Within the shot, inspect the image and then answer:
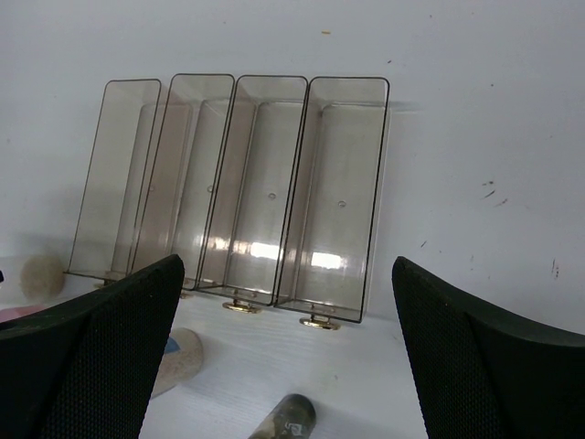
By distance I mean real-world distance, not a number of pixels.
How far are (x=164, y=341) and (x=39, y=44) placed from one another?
617 mm

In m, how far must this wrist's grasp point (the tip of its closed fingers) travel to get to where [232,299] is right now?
0.273

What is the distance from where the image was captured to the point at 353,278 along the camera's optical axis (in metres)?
0.373

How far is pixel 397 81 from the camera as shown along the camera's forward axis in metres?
0.392

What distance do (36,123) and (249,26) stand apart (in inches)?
13.49

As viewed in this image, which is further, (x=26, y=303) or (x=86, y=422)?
(x=26, y=303)

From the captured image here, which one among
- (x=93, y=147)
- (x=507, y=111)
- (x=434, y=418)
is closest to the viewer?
(x=434, y=418)

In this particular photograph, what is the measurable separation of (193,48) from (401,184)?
0.321 m

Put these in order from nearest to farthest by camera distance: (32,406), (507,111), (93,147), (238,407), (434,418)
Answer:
(32,406) < (434,418) < (507,111) < (238,407) < (93,147)

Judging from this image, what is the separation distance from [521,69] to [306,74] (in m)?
0.226

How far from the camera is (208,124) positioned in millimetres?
442

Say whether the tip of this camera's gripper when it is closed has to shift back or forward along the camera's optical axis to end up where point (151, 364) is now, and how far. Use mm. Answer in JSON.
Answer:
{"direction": "back", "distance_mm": 31}

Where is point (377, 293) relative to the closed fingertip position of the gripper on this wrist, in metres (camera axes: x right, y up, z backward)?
(0.084, -0.058, -0.216)

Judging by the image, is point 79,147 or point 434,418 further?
point 79,147

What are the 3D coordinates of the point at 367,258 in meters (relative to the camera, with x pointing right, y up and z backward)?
(0.070, -0.043, -0.371)

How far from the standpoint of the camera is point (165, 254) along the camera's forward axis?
0.429 metres

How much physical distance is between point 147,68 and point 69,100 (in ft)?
0.426

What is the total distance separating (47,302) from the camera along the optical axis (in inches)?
17.74

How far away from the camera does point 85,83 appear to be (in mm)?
503

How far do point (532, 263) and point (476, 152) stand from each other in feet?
0.392

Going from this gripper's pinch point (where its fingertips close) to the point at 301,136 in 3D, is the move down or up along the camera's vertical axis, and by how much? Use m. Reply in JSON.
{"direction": "up", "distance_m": 0.106}

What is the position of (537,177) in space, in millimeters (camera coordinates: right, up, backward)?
(230, 38, -343)

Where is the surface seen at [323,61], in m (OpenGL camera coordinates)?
(0.026, 0.181, -0.417)

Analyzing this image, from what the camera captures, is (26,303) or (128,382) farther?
(26,303)

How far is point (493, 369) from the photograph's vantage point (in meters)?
0.070

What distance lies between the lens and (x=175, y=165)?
1.459 ft

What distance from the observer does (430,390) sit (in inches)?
4.08
